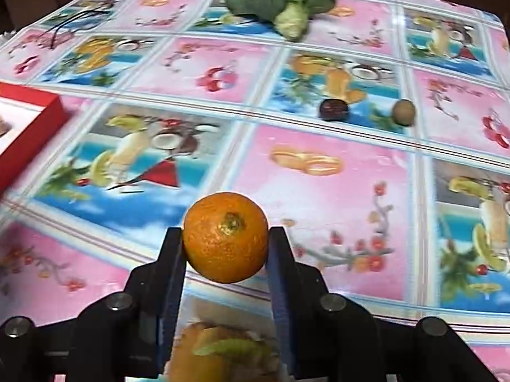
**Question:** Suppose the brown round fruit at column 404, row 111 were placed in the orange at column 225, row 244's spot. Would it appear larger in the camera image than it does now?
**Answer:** yes

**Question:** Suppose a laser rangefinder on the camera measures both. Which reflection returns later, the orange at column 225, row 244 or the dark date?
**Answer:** the dark date

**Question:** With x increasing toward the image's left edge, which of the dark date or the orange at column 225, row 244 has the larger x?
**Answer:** the orange

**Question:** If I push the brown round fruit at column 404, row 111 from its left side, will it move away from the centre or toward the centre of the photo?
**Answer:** away from the centre

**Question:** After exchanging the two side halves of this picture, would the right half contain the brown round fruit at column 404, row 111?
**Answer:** no

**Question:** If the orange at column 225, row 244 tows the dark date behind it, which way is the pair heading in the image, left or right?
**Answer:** left

